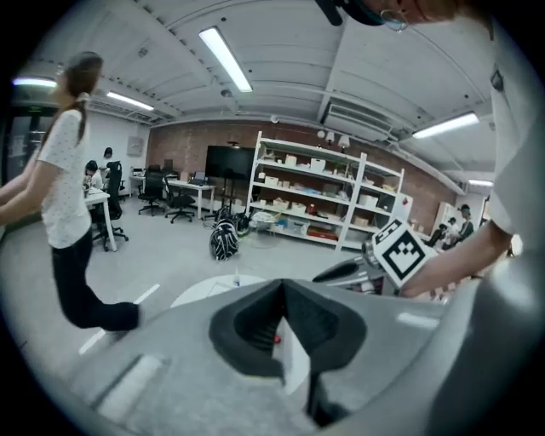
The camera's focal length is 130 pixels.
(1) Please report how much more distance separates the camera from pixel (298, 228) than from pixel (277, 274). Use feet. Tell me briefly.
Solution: I'd say 3.0 ft.
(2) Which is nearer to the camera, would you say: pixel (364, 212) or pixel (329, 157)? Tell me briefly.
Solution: It looks like pixel (329, 157) is nearer.
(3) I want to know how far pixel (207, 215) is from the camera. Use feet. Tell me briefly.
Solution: It's 8.9 ft away.
